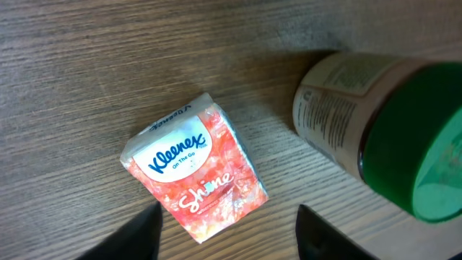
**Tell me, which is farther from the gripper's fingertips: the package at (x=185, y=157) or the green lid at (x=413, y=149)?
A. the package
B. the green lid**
B

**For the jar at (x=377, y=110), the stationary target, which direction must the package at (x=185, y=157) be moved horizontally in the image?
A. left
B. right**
B

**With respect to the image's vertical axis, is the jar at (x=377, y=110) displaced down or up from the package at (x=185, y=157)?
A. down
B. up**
B

